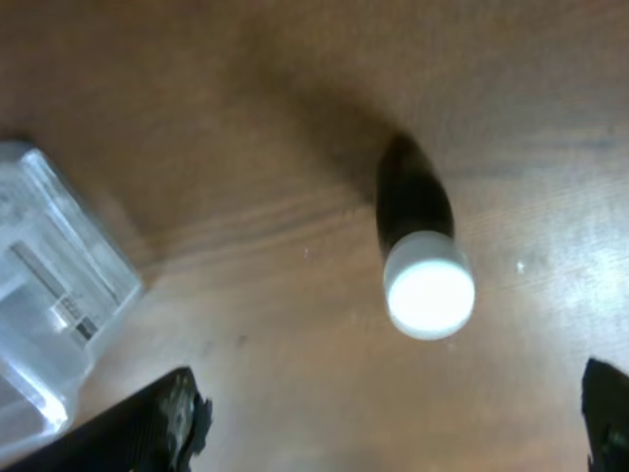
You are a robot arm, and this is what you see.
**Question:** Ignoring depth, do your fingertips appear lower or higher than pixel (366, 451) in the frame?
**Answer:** Higher.

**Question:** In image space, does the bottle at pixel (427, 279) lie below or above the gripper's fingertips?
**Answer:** Above.

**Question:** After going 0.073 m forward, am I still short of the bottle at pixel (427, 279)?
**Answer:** No.

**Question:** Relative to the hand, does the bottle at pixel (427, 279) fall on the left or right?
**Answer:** Right.

